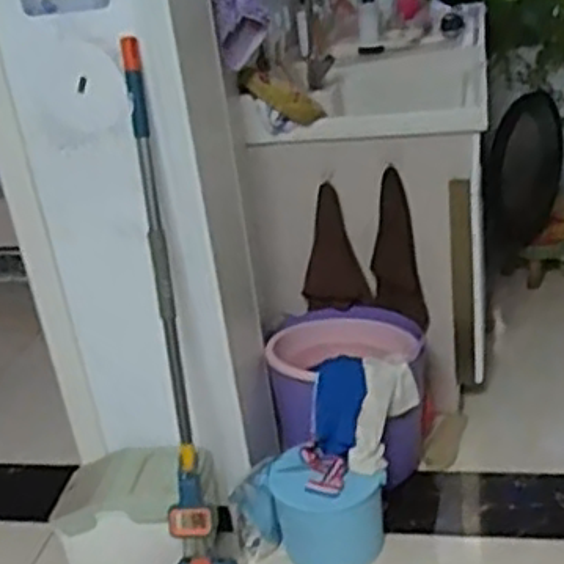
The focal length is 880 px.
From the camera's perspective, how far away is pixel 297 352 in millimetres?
2216

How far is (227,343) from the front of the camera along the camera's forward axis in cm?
193.5

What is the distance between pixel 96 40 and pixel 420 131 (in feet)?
2.885

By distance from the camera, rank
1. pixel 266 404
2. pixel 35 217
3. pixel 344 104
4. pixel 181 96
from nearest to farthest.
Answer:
pixel 181 96 < pixel 35 217 < pixel 266 404 < pixel 344 104

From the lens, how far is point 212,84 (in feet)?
6.038

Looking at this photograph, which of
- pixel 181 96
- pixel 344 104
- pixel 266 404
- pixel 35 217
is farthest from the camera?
pixel 344 104

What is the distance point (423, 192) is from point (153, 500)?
1028 millimetres

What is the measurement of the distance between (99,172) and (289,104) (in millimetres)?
576

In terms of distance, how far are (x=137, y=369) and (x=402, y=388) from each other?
62.3cm

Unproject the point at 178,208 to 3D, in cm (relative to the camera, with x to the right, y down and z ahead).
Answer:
(-21.0, -14.9, 179.7)

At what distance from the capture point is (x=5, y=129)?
185.5 cm

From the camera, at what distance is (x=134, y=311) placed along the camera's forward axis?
2.009 m

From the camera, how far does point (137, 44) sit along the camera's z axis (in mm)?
1683

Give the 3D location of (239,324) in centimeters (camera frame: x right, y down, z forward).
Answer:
(-9.7, 9.7, 200.7)

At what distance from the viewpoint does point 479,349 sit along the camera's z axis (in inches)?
97.97

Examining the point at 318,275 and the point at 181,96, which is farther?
the point at 318,275

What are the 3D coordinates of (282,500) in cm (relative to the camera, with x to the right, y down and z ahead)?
(0.0, 50.0, 200.4)

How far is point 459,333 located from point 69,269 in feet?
3.545

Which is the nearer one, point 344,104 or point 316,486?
point 316,486

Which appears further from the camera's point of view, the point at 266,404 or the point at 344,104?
the point at 344,104

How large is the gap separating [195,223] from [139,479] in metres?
0.586

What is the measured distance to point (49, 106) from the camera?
180.6 cm

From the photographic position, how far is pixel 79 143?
1817mm
